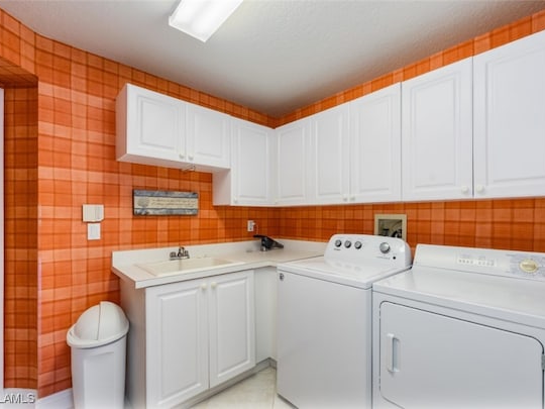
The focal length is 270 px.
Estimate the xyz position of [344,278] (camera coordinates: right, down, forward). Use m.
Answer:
(0.39, 0.40, 1.44)

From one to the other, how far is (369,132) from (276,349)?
1.78 meters

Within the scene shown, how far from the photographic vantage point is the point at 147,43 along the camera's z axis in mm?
1771

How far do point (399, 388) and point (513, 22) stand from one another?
2.05 metres

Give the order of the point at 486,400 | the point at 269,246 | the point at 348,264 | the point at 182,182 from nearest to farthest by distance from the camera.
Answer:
the point at 486,400
the point at 348,264
the point at 182,182
the point at 269,246

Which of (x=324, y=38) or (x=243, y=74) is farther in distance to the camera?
(x=243, y=74)

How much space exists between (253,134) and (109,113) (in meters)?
1.07

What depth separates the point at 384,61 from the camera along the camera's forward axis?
6.04ft

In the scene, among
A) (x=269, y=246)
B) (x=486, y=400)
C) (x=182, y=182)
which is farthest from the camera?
(x=269, y=246)

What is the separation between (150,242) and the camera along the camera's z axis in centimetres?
215

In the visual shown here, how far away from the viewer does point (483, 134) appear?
127cm

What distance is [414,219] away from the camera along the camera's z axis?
188 centimetres

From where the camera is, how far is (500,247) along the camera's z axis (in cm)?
150

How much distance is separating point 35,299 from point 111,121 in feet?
4.07

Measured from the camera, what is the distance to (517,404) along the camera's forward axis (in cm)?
94

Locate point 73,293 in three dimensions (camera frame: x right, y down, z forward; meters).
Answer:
(-1.27, 0.57, 1.85)

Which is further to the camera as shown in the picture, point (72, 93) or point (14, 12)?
point (72, 93)

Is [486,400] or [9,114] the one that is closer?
[486,400]

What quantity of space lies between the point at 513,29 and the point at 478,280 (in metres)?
1.41

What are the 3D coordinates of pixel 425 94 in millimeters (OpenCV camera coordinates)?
(880, -630, 1496)

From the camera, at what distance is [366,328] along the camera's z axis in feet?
4.41

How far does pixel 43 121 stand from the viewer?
1.77m

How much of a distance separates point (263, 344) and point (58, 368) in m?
1.32
